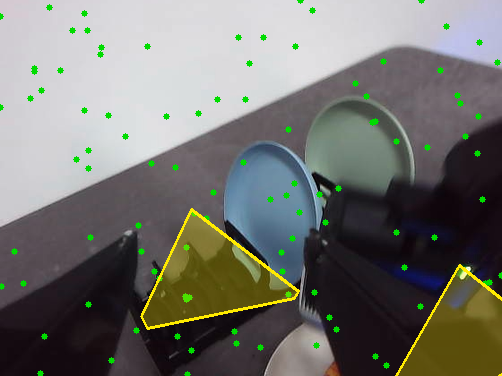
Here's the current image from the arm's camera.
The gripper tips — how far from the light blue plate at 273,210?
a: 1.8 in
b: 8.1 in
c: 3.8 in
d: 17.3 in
d
